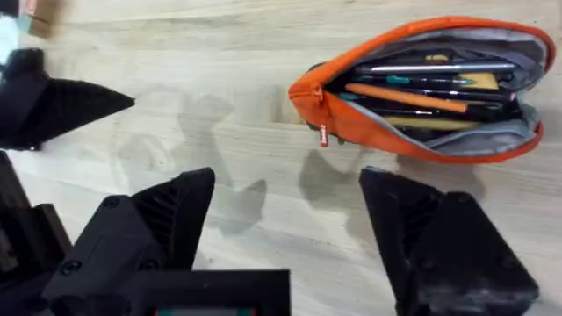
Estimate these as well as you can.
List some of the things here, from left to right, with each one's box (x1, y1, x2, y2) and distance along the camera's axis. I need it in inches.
1. orange pencil case: [289, 17, 556, 163], 11.5 in
2. black pen: [338, 93, 520, 122], 11.3 in
3. orange pen: [345, 83, 469, 113], 12.8 in
4. black pen: [350, 75, 476, 89], 12.0 in
5. silver pen: [355, 61, 517, 75], 11.4 in
6. yellow pencil: [384, 117, 479, 131], 12.1 in
7. black pen: [399, 88, 516, 104], 11.2 in
8. wooden block: [459, 73, 499, 90], 11.6 in

